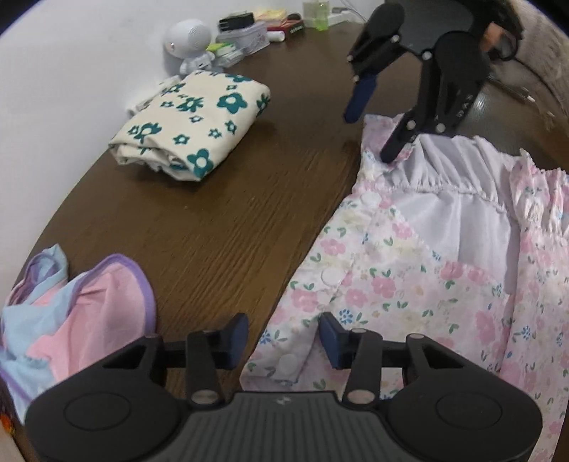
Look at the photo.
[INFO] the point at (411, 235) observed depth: 0.18 meters
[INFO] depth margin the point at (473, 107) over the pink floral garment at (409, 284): 0.11 meters
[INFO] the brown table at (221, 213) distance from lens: 0.23 meters
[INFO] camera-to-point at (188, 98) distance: 0.24 meters
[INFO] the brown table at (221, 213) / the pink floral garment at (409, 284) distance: 0.16 meters
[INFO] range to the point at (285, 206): 0.22 meters
